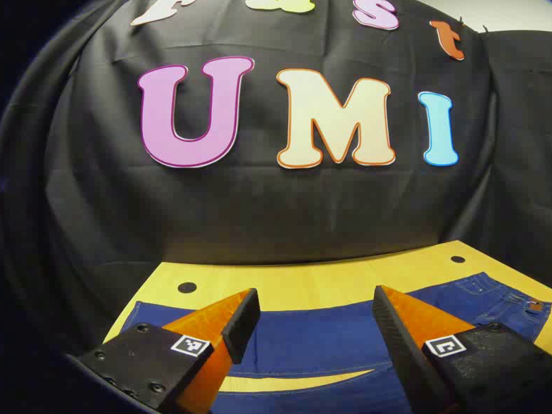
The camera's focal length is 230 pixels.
### What depth does the camera see the spot at (312, 39) at? Round it.
43 centimeters.

### Which has more distance from the camera: the yellow table at (305, 276) or the jeans at (320, 343)?
The yellow table.

### How far are the jeans at (320, 343) and the yellow table at (305, 276) from each other? Round it.
25 centimeters.

### I'm wondering how far the spot at (460, 50) is from the spot at (312, 39). Round it.
60 centimeters.

